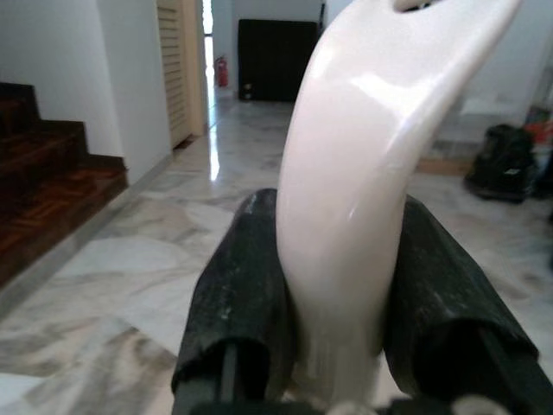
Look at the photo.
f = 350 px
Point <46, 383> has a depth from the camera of 881 millimetres.
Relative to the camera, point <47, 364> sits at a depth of 923 millimetres.
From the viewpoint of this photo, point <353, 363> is 67 millimetres away.
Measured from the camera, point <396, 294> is 63 millimetres away.
